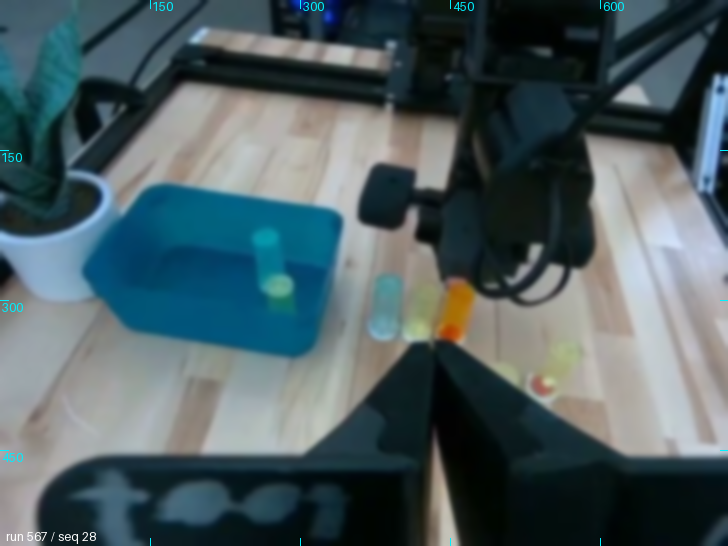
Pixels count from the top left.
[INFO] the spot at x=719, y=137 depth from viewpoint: 62 centimetres
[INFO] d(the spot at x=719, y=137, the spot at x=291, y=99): 59 centimetres
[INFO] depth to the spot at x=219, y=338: 40 centimetres
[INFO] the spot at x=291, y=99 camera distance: 71 centimetres
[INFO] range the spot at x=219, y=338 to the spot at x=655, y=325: 40 centimetres
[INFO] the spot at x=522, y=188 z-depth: 25 centimetres
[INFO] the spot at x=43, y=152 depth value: 38 centimetres
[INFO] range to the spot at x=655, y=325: 45 centimetres
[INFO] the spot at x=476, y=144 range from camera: 28 centimetres
